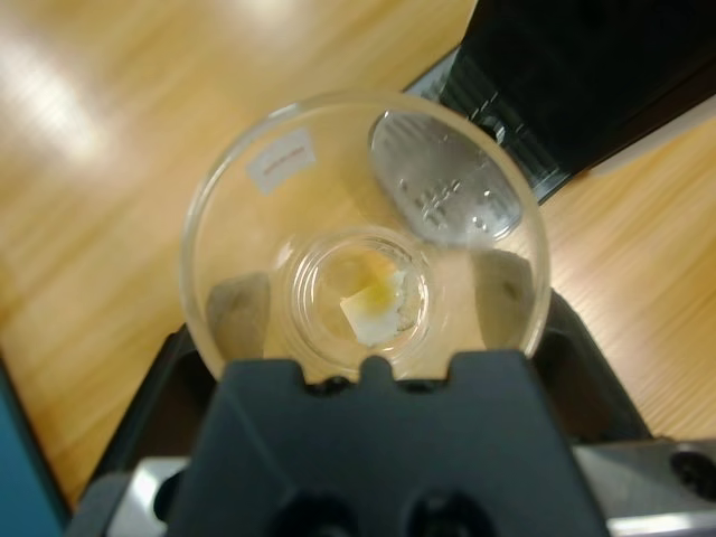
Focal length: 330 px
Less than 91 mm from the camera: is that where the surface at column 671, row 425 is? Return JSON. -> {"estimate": false}
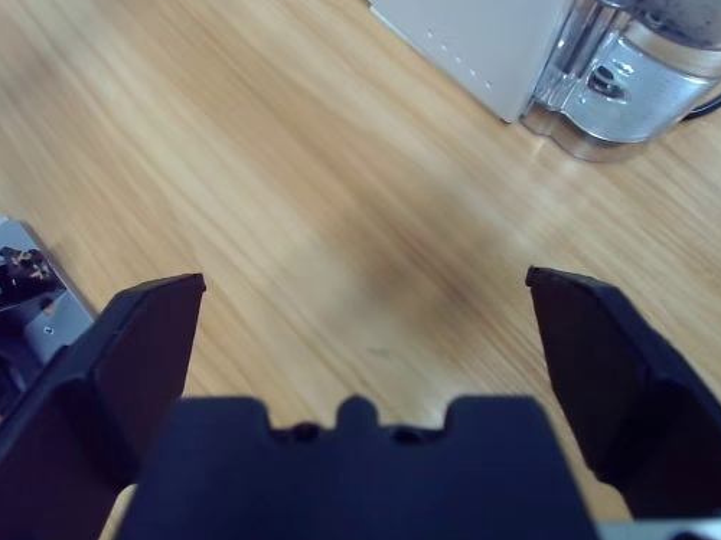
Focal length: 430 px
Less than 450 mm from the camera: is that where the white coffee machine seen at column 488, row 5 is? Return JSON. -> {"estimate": true}
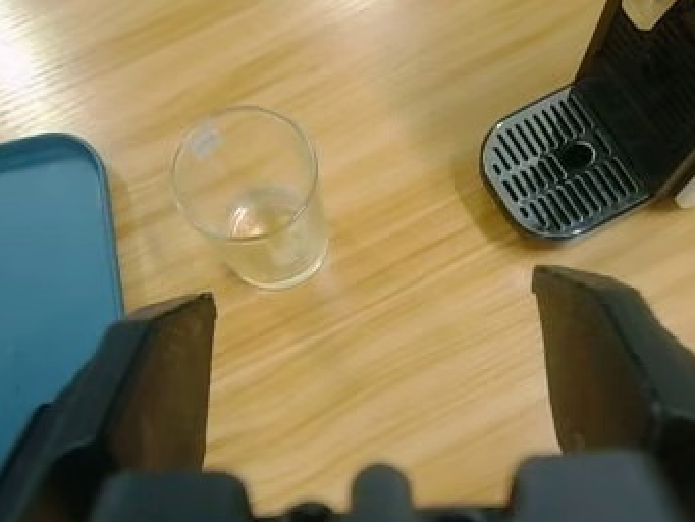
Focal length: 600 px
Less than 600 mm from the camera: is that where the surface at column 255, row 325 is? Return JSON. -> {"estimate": true}
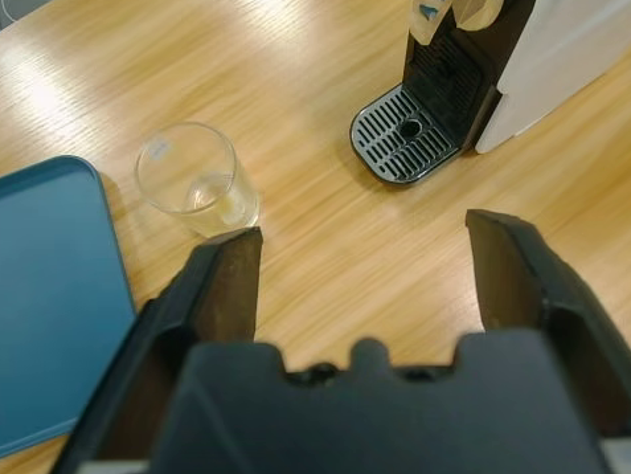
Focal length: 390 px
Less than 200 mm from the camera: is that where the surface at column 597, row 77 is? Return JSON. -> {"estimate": false}
